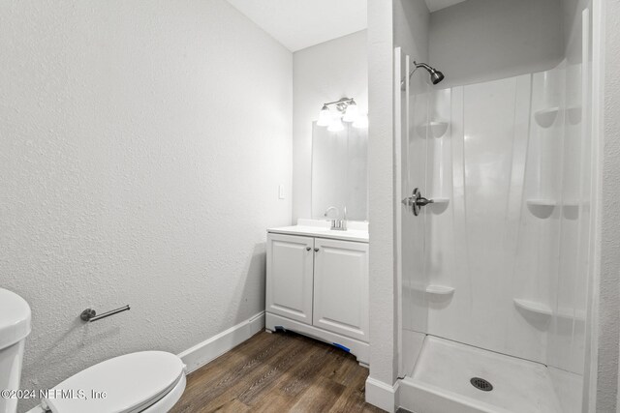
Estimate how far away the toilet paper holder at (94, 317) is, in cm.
126.1
